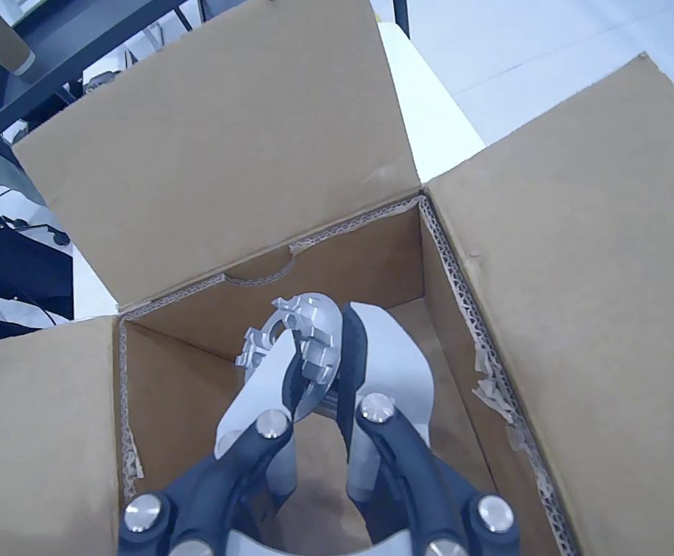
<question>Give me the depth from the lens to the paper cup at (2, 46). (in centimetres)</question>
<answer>62.2 cm</answer>
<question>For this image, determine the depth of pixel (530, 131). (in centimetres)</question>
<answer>18.2 cm</answer>
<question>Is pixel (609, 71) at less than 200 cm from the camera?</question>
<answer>yep</answer>
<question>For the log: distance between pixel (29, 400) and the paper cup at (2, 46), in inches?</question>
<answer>30.3 in</answer>
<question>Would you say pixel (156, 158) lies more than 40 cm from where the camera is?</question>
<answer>nope</answer>
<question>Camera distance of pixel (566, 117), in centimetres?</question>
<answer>17.4 cm</answer>
